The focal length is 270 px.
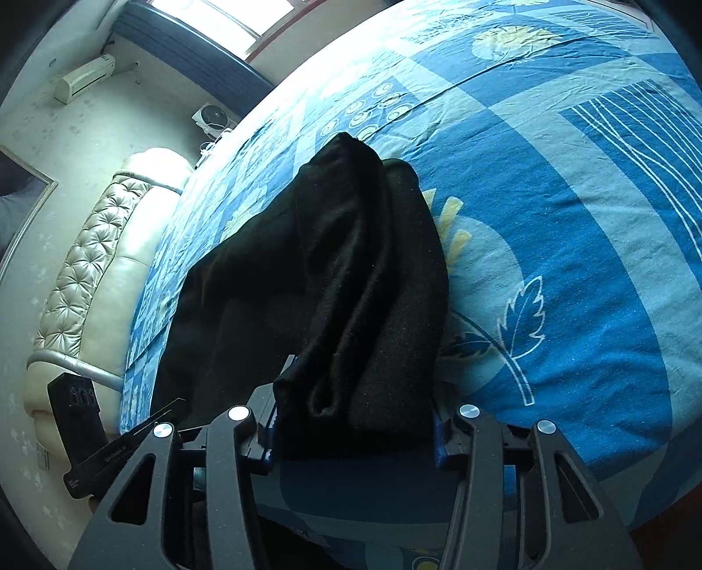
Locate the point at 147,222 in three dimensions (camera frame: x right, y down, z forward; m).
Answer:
(-1.207, -0.421, 1.181)

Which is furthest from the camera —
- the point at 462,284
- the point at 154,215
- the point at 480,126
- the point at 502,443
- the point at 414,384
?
the point at 154,215

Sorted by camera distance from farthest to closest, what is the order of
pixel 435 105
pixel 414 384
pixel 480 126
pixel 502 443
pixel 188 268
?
pixel 188 268 > pixel 435 105 > pixel 480 126 > pixel 414 384 > pixel 502 443

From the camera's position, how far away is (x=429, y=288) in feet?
0.353

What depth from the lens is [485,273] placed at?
122mm

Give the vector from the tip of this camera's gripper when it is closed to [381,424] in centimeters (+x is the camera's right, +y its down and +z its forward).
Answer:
(0.9, 1.2, -3.7)

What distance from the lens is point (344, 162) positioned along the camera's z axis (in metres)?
0.142

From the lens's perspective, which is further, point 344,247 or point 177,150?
point 177,150

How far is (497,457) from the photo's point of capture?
0.056 meters

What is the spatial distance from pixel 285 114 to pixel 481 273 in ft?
2.197

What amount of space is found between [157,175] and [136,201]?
0.267 metres

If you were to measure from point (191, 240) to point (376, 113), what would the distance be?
0.598 metres

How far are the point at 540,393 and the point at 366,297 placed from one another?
0.088 m

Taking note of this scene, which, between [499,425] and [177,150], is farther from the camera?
[177,150]

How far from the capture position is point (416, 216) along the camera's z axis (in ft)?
0.408

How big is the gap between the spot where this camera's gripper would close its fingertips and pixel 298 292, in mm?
67

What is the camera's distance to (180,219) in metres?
1.044

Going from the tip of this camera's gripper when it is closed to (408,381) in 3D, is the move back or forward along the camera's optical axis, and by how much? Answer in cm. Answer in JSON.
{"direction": "back", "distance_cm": 3.4}

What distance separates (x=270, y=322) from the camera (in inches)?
7.25

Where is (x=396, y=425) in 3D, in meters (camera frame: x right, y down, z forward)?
(0.015, 0.047, 0.088)

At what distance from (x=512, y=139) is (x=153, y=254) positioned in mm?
1587

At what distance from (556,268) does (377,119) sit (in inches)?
9.49

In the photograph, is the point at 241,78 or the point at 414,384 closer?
the point at 414,384

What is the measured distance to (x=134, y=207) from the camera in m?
1.151

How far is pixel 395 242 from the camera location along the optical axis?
124 millimetres

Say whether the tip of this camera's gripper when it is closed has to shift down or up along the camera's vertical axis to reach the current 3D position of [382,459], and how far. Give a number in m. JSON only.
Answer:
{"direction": "down", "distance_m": 0.047}

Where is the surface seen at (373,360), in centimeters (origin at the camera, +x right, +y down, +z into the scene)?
(0.8, 2.7, 10.7)
